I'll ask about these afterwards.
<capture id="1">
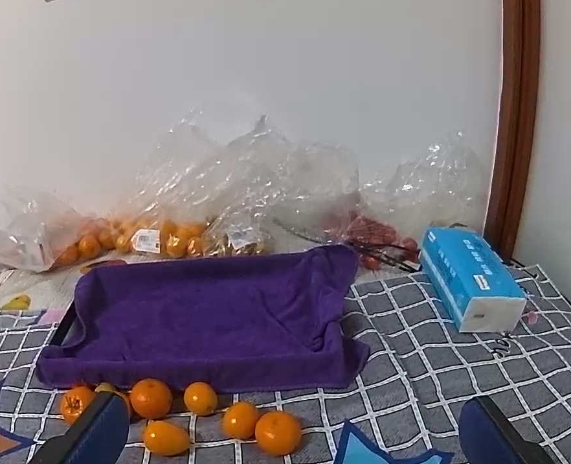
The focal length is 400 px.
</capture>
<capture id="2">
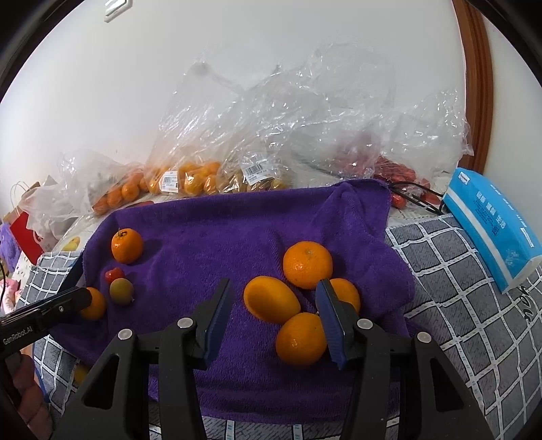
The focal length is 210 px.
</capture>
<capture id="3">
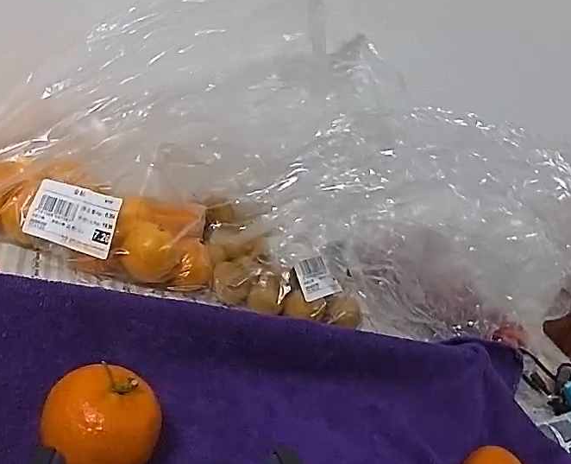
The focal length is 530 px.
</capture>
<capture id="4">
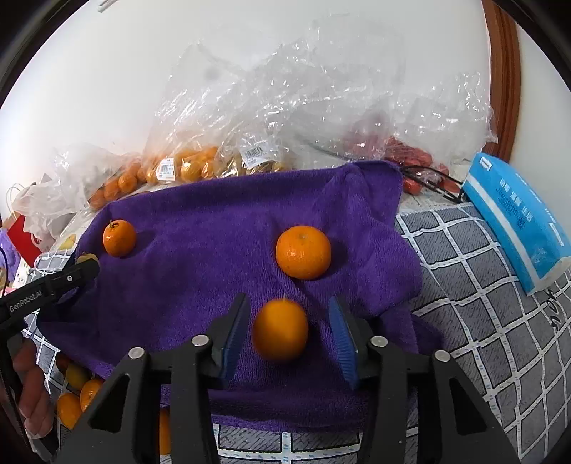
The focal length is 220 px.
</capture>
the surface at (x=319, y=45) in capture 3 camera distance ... 33 centimetres
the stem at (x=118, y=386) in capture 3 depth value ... 16 centimetres
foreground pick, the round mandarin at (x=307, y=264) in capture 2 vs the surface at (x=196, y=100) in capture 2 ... the round mandarin at (x=307, y=264) in capture 2
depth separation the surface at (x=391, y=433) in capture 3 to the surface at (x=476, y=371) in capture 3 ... 5 centimetres
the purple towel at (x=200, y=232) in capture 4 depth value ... 21 centimetres
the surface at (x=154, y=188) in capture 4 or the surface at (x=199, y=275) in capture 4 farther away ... the surface at (x=154, y=188) in capture 4
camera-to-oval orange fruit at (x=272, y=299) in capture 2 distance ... 13 centimetres
